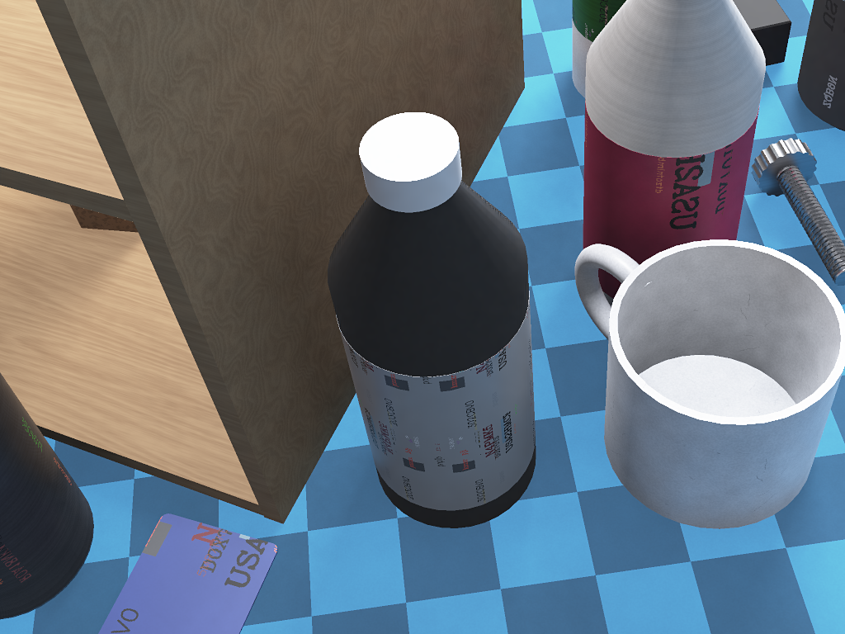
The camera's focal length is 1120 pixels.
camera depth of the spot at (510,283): 362 mm
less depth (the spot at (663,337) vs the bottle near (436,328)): the bottle near (436,328)
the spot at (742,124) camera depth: 417 mm
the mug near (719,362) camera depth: 484 mm
